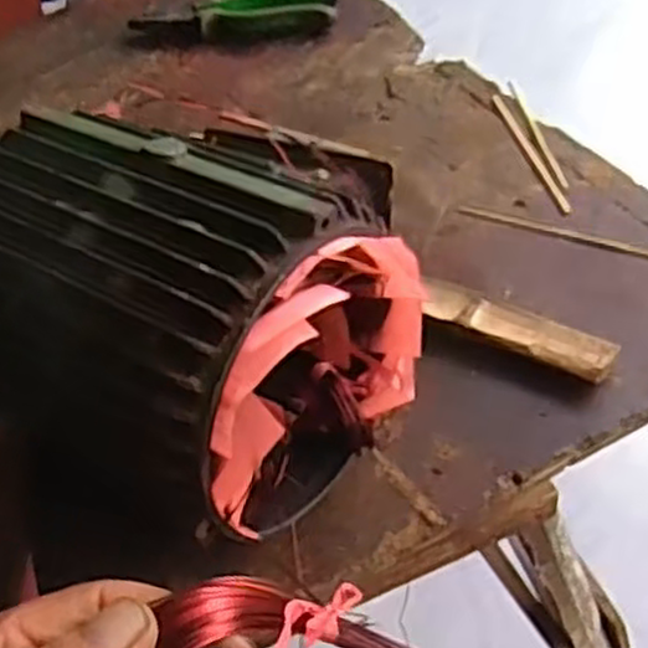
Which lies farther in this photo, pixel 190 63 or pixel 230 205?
pixel 190 63

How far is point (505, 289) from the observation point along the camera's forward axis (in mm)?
617

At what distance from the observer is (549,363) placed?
0.56 metres

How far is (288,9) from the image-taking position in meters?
0.87

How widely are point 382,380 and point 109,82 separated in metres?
0.49

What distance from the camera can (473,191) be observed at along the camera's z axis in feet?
2.27

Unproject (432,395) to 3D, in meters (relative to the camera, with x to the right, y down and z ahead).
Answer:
(0.065, 0.044, 0.560)

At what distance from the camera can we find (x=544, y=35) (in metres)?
2.06

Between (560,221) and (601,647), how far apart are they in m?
0.40

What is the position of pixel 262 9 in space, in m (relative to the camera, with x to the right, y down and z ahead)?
(-0.058, -0.283, 0.872)

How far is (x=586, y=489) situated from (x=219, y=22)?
0.75 m

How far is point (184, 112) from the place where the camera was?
0.82 meters

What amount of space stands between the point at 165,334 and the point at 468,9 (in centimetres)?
193.3

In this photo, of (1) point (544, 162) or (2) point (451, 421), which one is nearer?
(2) point (451, 421)

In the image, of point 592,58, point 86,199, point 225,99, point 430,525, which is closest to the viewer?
point 86,199

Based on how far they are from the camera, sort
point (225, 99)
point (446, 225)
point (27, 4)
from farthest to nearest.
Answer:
1. point (27, 4)
2. point (225, 99)
3. point (446, 225)

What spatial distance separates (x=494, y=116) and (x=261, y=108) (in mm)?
198

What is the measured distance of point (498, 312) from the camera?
588 mm

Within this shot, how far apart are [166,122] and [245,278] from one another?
460 millimetres

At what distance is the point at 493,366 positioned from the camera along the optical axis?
0.57 meters

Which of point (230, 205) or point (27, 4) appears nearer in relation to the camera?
point (230, 205)

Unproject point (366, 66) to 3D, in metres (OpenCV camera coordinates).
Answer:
(0.035, -0.218, 0.825)

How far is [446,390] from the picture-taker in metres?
0.56
